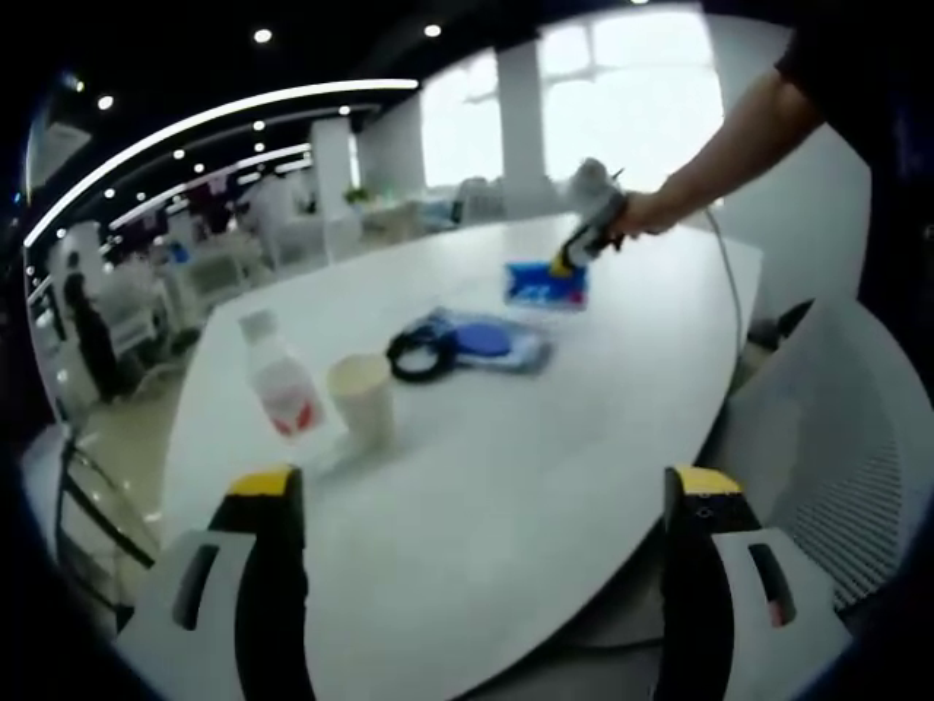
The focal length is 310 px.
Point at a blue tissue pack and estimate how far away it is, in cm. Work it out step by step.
Location: (533, 285)
Edges: (506, 281), (586, 289)
Span in pixels = √((586 - 506)² + (289 - 281)²) = 80 px
Real span ≈ 12.7 cm
Distance = focal length · real span / span in pixels = 310 · 12.7 / 80 = 49.2 cm
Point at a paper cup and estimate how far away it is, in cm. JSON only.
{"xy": [358, 380], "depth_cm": 29.0}
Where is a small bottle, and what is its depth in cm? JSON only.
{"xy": [280, 380], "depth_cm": 21.9}
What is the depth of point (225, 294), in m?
1.750
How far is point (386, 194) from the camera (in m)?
3.374
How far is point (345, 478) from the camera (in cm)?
26.9
